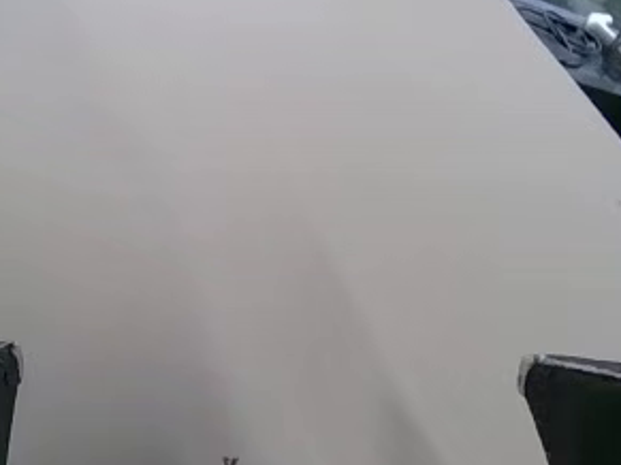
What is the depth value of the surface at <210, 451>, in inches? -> around 4.6 in
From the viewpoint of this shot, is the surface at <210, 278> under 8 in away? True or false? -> true
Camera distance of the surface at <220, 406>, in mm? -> around 125 mm
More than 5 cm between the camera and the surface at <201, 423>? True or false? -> true
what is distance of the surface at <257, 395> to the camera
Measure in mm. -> around 131 mm
